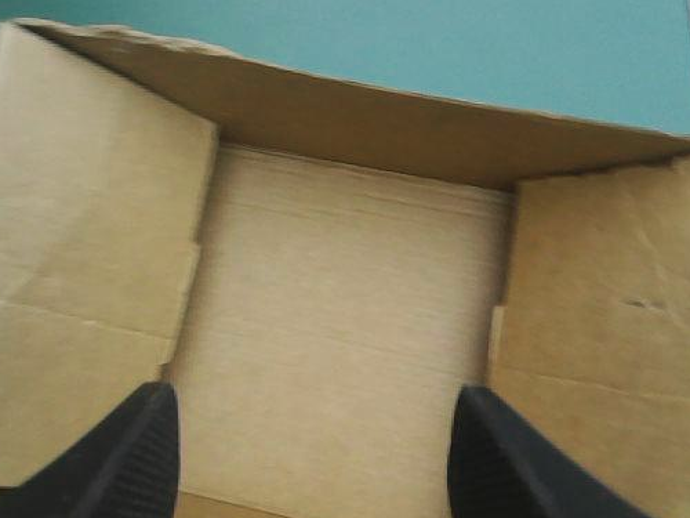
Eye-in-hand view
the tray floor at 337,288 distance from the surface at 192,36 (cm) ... 16.0
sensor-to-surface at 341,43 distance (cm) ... 37.2
